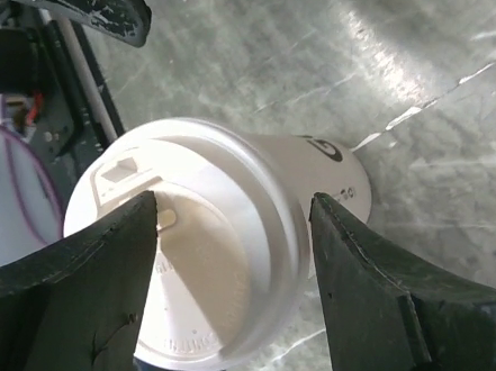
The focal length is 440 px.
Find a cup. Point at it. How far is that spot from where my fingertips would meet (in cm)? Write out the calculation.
Where the fingertips would meet: pixel (233, 201), depth ≈ 14.9 cm
Cup: pixel (234, 191), depth ≈ 13.5 cm
Forward = object depth − fingertip depth = 13.5 − 14.9 = -1.4 cm
Right of the fingertips ≈ 0.1 cm
Down from the fingertips ≈ -0.5 cm
Straight-line distance = √(forward² + right² + down²) = √((-1.4)² + 0.1² + (-0.5)²) = 1.5 cm
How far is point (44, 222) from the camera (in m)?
0.476
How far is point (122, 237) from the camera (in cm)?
10.8
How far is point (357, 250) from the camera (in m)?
0.093
